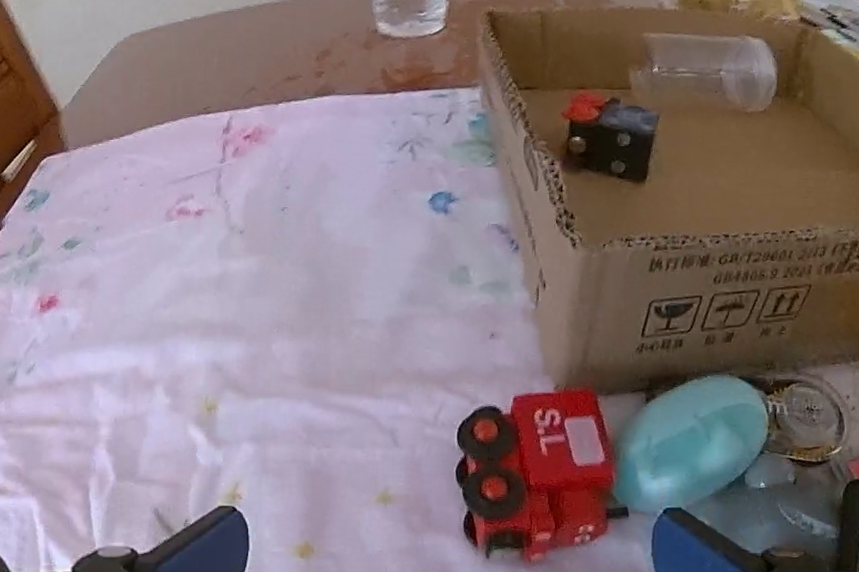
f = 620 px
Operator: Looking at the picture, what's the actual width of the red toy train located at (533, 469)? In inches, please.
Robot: About 1.9 inches across.
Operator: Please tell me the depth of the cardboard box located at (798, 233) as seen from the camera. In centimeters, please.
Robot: The depth is 18.1 centimeters.
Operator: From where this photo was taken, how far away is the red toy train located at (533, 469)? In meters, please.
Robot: It's roughly 0.188 meters from the lens.
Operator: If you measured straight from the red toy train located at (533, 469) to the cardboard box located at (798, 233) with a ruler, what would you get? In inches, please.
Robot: The distance is about 4.7 inches.
